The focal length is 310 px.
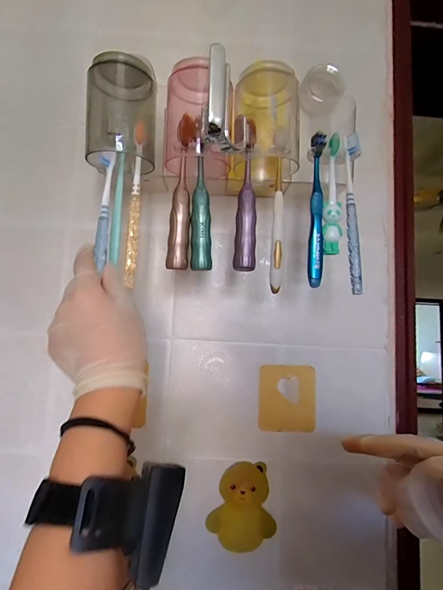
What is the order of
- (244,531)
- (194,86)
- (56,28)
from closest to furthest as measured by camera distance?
(194,86) → (244,531) → (56,28)

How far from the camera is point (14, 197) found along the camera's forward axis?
0.444 meters

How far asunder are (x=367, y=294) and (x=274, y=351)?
0.500 ft

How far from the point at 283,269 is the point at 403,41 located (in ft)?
1.298

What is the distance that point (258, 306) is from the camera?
0.438 metres

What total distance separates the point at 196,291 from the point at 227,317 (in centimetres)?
5.7

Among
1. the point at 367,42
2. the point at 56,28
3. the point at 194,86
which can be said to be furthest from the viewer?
the point at 367,42

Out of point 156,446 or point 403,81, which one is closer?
point 156,446

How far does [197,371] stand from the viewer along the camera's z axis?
1.397 ft

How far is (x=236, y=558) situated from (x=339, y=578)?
0.447 feet

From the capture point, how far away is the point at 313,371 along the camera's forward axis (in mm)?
423

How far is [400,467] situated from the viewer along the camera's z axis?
0.290 meters

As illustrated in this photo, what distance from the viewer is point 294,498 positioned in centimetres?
40.3

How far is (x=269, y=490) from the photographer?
1.322ft

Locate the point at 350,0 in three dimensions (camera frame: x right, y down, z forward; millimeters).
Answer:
(198, -453, 481)

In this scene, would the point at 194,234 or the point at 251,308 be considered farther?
the point at 251,308

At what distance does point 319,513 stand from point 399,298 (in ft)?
0.996

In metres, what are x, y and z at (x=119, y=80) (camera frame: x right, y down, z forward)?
(-0.108, -0.228, 0.332)

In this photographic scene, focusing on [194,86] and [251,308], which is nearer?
[194,86]

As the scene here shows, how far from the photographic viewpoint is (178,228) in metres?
0.346

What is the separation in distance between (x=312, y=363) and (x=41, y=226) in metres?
0.422

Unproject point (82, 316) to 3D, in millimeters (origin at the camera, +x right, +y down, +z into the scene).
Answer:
(-108, 17, 242)

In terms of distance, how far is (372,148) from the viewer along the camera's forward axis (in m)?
0.463
